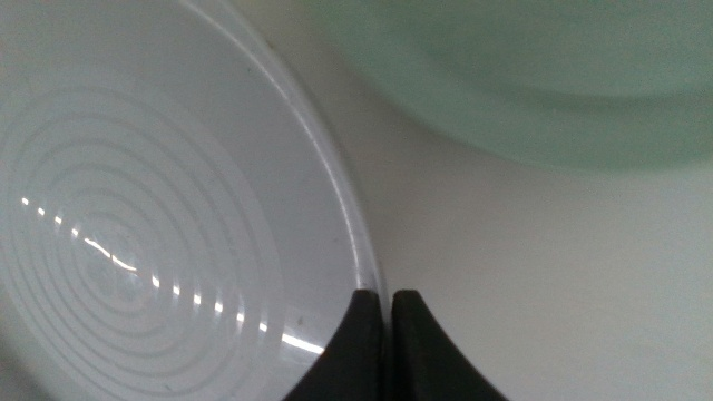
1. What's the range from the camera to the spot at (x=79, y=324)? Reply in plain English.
In camera coordinates, the spot at (x=79, y=324) has a depth of 157mm.
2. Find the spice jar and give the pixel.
There isn't a spice jar in this view.
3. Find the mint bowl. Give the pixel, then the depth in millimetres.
(x=535, y=77), 156mm
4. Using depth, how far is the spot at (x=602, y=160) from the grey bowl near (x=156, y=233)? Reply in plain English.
The segment joining the spot at (x=602, y=160) and the grey bowl near (x=156, y=233) has a length of 135mm.
